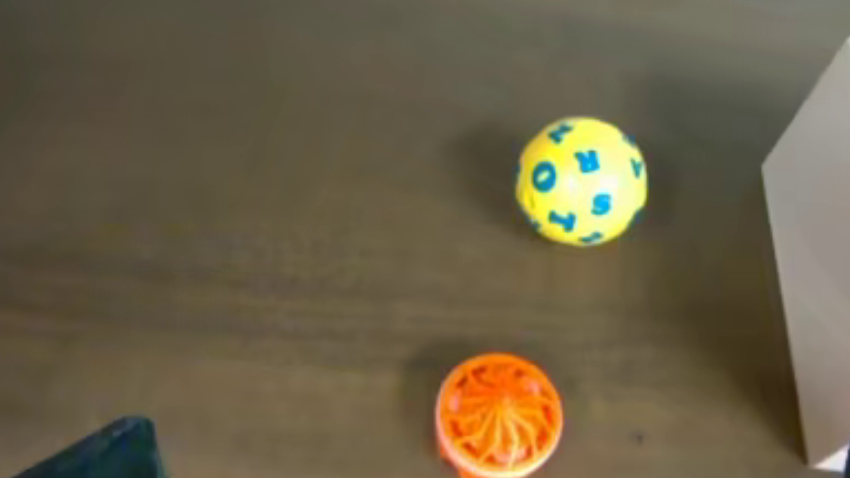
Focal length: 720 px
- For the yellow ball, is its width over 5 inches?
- no
